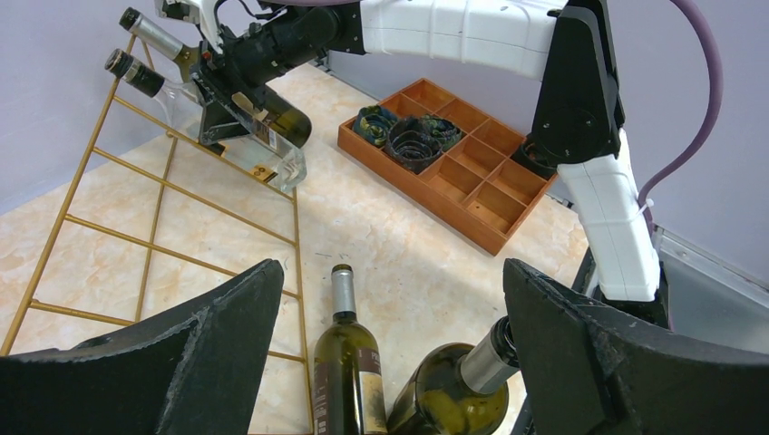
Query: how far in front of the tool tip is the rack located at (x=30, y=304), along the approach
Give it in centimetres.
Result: around 5.0cm
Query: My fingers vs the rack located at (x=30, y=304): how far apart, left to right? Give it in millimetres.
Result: left 258mm
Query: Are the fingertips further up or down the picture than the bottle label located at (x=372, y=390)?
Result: up
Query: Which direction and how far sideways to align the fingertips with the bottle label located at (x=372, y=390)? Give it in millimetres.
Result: left 19mm
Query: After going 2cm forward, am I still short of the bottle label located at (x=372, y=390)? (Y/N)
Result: Y
